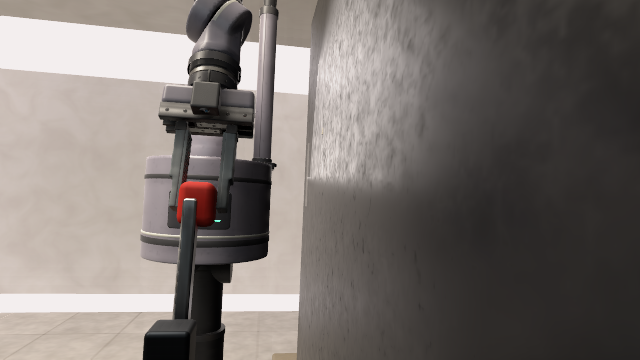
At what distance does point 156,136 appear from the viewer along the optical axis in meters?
4.532

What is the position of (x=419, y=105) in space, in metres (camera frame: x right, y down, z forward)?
(0.167, -0.125, 0.606)

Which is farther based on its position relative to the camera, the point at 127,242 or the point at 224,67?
the point at 127,242

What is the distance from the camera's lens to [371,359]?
0.791 metres

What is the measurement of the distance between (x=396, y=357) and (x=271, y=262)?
4168mm

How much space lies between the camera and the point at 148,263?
14.596 feet

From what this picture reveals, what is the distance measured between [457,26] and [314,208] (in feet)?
4.482

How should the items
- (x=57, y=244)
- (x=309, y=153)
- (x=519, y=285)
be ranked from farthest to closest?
1. (x=57, y=244)
2. (x=309, y=153)
3. (x=519, y=285)

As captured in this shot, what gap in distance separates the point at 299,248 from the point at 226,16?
4.411 meters

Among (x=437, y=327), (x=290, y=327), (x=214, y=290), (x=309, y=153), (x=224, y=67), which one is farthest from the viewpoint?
(x=290, y=327)

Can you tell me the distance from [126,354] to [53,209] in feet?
8.218

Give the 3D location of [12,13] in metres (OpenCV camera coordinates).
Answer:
(-2.492, -1.349, 2.918)

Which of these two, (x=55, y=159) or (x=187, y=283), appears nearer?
(x=187, y=283)

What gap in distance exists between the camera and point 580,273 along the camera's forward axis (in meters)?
0.285

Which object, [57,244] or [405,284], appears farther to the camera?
[57,244]

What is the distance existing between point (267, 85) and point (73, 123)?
14.449ft

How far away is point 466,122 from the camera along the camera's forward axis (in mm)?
460

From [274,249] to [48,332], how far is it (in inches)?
94.29

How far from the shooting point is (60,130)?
4.366m

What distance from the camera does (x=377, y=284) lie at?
0.776 m

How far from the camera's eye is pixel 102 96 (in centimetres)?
445.6

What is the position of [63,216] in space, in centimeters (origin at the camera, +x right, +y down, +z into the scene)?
(-308.2, 43.9, 432.7)

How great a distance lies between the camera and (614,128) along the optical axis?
26.3cm
